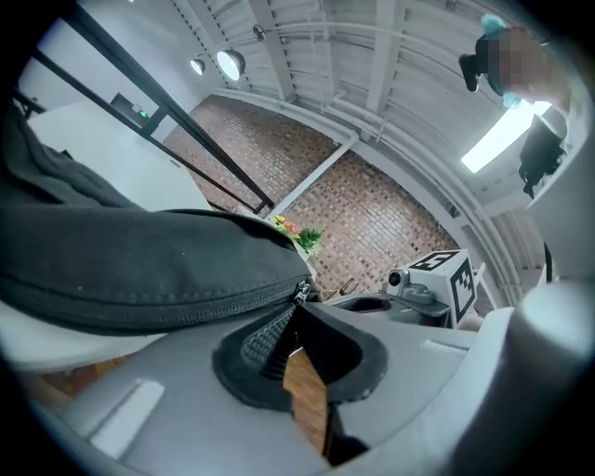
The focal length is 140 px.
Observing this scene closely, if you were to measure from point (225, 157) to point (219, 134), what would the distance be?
2.655 m

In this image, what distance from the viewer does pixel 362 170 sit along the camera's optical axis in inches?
69.70

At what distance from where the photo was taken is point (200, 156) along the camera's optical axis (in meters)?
2.539

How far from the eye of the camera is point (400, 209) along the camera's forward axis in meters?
1.585

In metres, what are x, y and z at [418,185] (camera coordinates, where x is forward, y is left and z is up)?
(1.565, -1.732, 0.701)

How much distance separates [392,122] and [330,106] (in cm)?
94.0

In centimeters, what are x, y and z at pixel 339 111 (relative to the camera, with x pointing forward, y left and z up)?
(159.1, -61.9, 178.8)

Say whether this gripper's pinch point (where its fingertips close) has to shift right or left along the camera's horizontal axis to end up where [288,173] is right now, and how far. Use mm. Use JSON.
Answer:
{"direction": "left", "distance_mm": 130}

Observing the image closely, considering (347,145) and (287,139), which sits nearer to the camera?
(347,145)

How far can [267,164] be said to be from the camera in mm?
2096

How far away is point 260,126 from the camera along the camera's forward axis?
2309mm

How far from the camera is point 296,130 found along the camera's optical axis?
211.8 centimetres

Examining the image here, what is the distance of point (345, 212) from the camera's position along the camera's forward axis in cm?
172.5

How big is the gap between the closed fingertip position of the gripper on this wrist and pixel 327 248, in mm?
1632

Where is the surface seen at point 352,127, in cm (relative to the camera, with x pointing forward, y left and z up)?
(182.4, -88.6, 169.9)

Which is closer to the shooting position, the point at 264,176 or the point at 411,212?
the point at 411,212

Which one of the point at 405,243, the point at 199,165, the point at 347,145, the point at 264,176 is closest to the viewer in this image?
the point at 405,243

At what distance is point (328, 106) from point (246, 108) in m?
2.192

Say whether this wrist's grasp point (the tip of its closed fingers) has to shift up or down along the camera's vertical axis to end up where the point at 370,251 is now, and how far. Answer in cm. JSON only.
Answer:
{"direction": "down", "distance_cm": 15.2}

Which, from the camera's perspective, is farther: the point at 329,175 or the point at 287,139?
the point at 287,139

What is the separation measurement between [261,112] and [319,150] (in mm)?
1770

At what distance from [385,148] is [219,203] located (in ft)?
9.021

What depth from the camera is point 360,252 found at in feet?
5.284

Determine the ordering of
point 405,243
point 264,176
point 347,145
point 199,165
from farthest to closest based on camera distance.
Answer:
1. point 199,165
2. point 264,176
3. point 347,145
4. point 405,243

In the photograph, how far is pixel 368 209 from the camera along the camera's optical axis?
1671mm

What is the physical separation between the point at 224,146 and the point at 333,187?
237.3 cm

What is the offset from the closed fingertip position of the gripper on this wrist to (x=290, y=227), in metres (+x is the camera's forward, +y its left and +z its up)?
(0.823, 0.051, 0.103)
